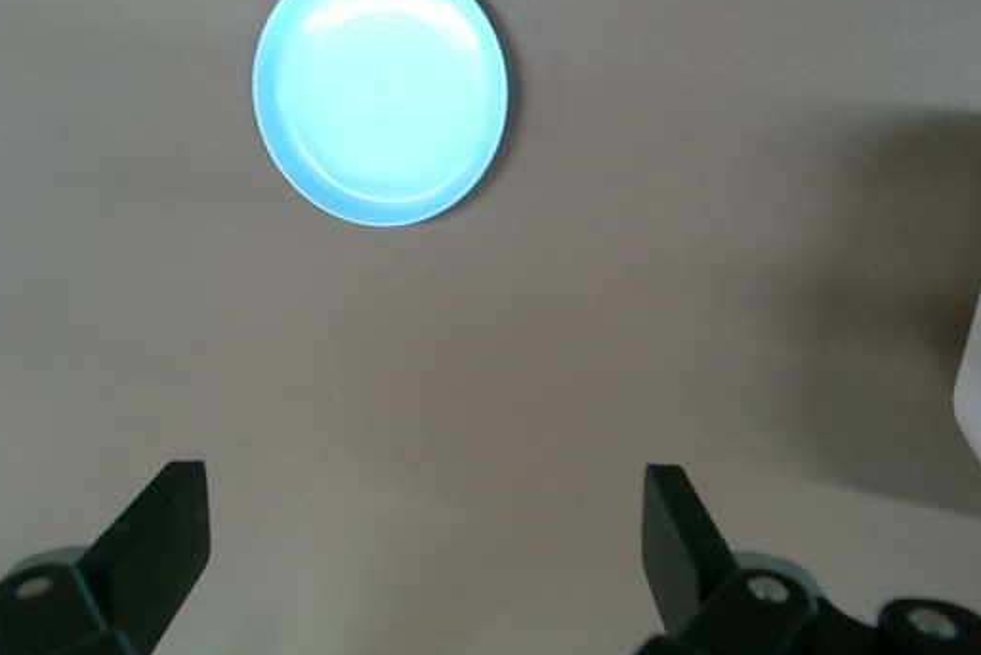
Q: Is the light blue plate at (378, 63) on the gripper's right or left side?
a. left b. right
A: a
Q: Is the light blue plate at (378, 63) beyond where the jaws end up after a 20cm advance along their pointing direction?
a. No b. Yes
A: b
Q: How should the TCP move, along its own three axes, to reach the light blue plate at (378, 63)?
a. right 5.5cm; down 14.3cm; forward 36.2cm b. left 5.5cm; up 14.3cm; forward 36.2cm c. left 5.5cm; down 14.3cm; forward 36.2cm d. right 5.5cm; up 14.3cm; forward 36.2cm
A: b
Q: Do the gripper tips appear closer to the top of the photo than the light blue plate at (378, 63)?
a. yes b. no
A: b
